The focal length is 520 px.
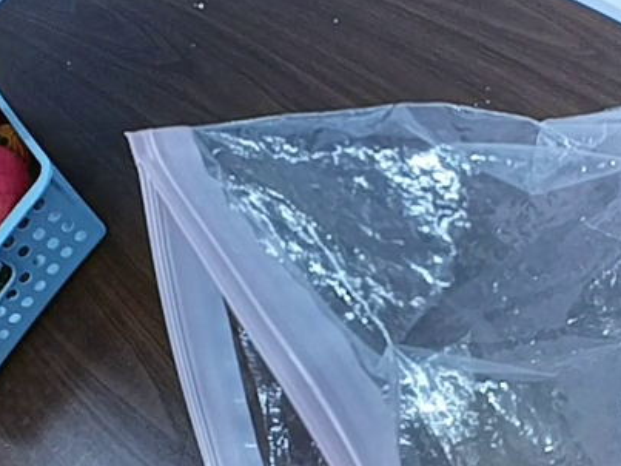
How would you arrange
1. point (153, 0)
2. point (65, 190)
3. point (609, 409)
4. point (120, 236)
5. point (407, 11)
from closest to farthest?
point (609, 409) < point (65, 190) < point (120, 236) < point (407, 11) < point (153, 0)

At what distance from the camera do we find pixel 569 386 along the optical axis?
245mm

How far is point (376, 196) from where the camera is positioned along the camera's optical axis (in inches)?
12.34

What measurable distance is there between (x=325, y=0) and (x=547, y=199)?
0.807 feet

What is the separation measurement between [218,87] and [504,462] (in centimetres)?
32.3

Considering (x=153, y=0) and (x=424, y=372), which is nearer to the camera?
(x=424, y=372)

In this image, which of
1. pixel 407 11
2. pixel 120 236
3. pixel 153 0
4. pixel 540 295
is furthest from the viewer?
pixel 153 0

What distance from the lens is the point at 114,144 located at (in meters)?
0.392

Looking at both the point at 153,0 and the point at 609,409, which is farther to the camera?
the point at 153,0

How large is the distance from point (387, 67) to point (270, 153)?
4.18 inches

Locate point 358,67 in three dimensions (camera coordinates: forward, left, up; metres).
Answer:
(0.366, -0.032, 0.120)

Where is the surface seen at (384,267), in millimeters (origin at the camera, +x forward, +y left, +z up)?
(291, -42, -19)

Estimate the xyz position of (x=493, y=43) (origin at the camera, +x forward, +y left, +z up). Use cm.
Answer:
(35.0, -12.9, 14.1)

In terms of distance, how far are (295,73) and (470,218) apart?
17.2 cm

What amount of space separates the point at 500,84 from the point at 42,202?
0.302m

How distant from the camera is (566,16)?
35.0cm

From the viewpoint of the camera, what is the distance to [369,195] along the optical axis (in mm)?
315

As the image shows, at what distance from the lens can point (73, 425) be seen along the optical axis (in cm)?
29.9

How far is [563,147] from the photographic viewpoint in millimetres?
309

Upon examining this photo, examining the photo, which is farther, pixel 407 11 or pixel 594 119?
pixel 407 11

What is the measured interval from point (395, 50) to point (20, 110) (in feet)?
1.165

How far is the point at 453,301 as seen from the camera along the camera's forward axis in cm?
27.9

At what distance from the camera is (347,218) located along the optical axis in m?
0.308
